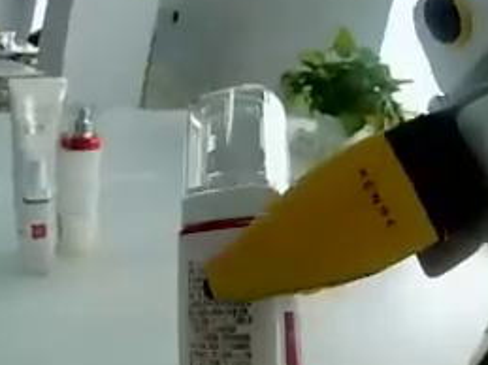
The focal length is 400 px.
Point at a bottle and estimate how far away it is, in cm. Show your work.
Location: (238, 352)
Edges: (180, 313), (298, 307)
Span in pixels = sqrt((298 - 180)^2 + (313 - 307)^2) = 118 px
Physical span ≈ 2.8 cm
Depth = focal length * physical span / span in pixels = 400 * 2.8 / 118 = 9.5 cm
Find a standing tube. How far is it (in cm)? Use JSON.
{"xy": [34, 174], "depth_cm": 32.3}
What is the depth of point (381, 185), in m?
0.075
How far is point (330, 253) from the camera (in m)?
0.077
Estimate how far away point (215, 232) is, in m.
0.094
